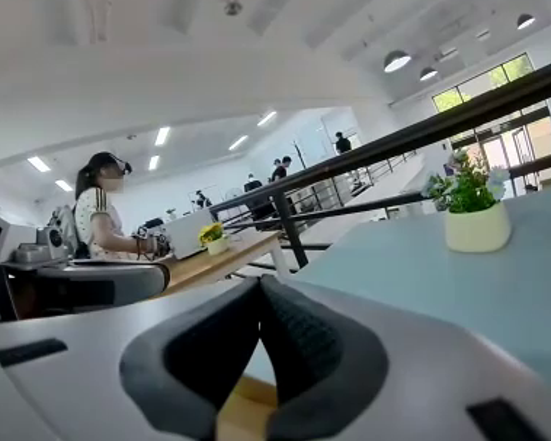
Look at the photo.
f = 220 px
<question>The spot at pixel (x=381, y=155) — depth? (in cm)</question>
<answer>71 centimeters</answer>
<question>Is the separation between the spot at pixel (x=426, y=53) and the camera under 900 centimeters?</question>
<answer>yes</answer>
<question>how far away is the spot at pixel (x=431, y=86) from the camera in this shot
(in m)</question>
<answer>4.51 meters</answer>
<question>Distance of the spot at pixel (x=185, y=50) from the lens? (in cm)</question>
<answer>226 centimeters</answer>
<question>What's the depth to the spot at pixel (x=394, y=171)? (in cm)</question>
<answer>510 centimeters</answer>
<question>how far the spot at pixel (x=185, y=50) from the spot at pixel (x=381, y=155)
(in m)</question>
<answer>3.05 meters</answer>
